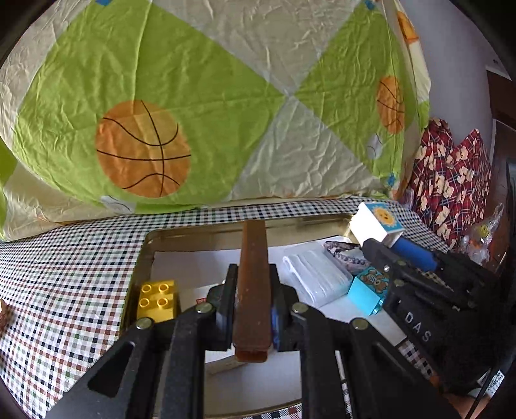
the brown comb at (252, 274) aperture needed: 1.6 cm
the gold tin tray at (148, 245)/the brown comb at (252, 274) farther from lens: the gold tin tray
camera proximity the yellow brick at (158, 298) vs the white packet at (314, 277): the yellow brick
the brown comb at (252, 274) distance from the white packet at (314, 277): 12.7 cm
